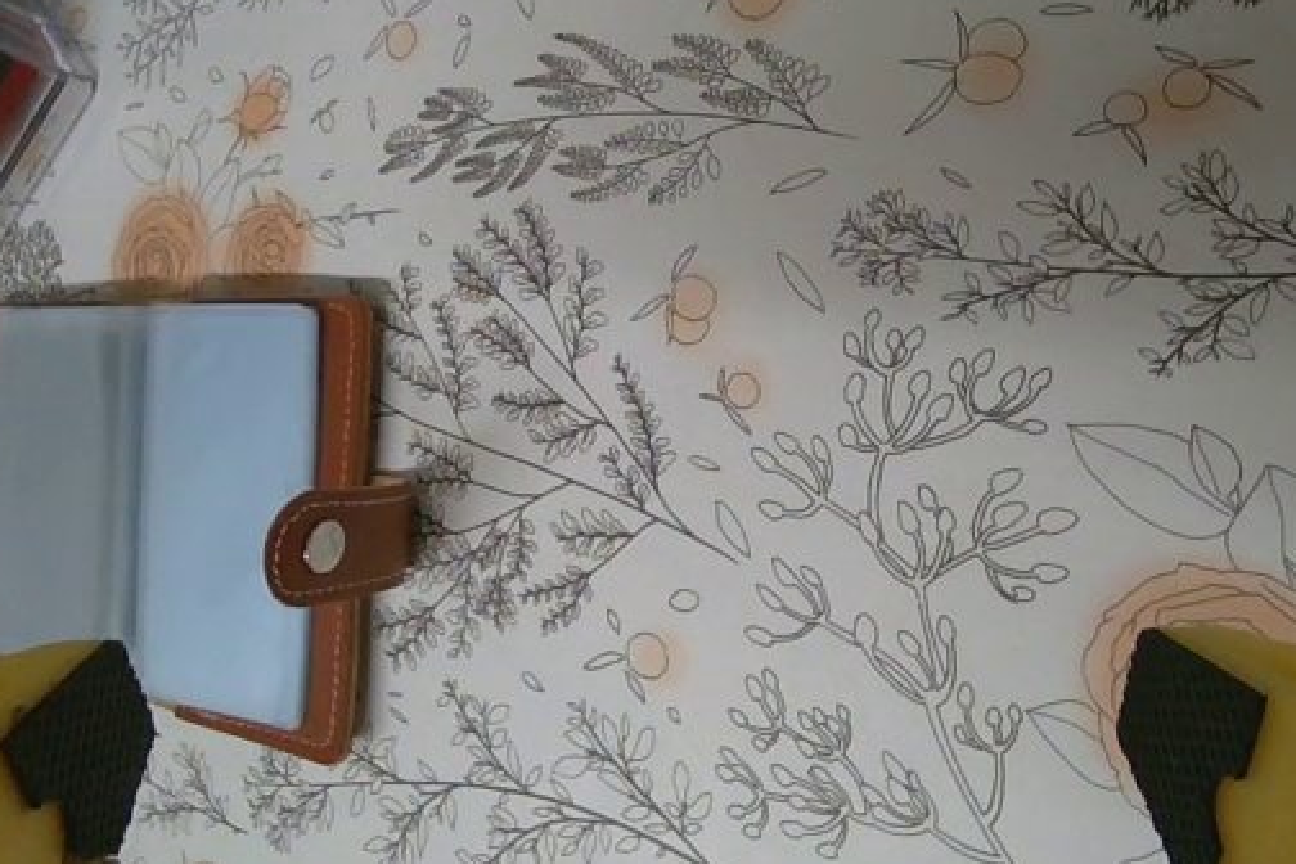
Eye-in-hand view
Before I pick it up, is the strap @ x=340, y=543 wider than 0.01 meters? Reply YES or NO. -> YES
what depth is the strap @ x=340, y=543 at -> About 0.198 meters from the camera.
